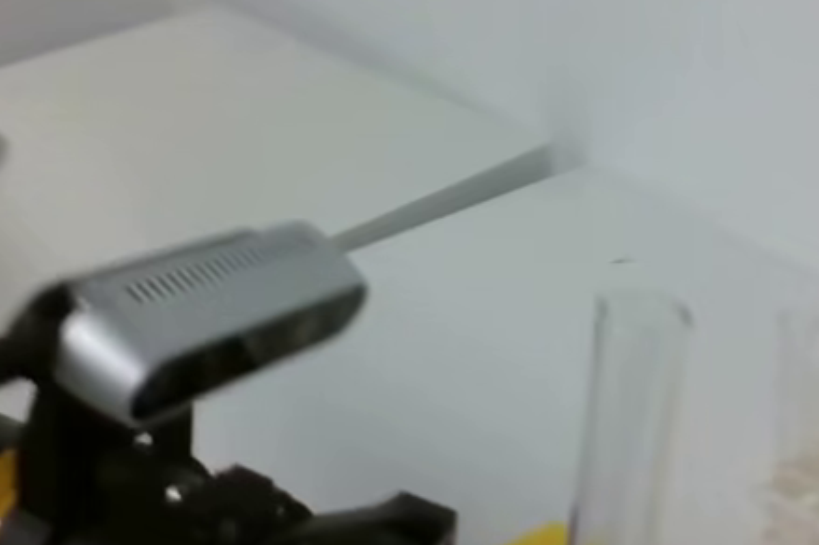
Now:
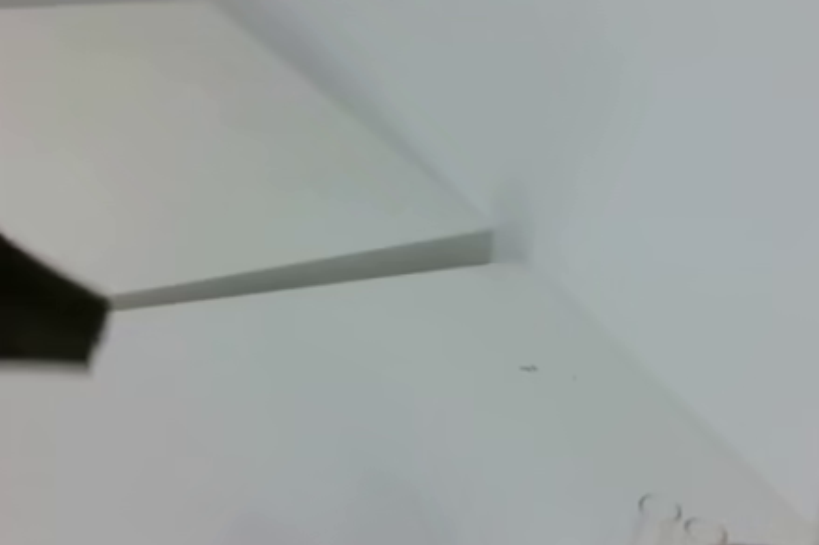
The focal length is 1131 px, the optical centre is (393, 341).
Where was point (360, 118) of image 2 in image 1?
[390, 74]
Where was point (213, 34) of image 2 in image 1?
[227, 34]
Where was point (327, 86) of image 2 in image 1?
[349, 53]
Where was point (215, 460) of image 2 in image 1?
[350, 408]
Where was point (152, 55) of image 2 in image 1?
[175, 68]
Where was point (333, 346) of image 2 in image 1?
[428, 283]
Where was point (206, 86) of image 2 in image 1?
[235, 83]
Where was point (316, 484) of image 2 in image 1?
[451, 407]
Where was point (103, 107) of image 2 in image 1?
[145, 126]
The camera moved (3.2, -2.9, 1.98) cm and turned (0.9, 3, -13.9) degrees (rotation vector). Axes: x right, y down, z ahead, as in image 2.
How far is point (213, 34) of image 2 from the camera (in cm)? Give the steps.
In image 1: (227, 34)
Lens distortion: small
Corrected for the turn = (227, 34) rotated by (-0.9, -3, 13.9) degrees = (244, 13)
Parallax in x = 244 - 213 = 31 px
Pixels from centre = 244 - 393 = -149 px
Depth = (focal length · move right - pixels from centre · move ahead) / parallax = (1131 · 3.2 - (-149) · 1.98) / 31 = (3619.2 - (-295.02)) / 31 = 3914.22 / 31 = 126.3 cm
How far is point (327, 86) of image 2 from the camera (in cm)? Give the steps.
In image 1: (349, 53)
Lens distortion: small
Corrected for the turn = (349, 53) rotated by (-0.9, -3, 13.9) degrees = (359, 62)
Parallax in x = 359 - 327 = 32 px
Pixels from centre = 359 - 393 = -34 px
Depth = (focal length · move right - pixels from centre · move ahead) / parallax = (1131 · 3.2 - (-34) · 1.98) / 32 = (3619.2 - (-67.32)) / 32 = 3686.52 / 32 = 115.2 cm
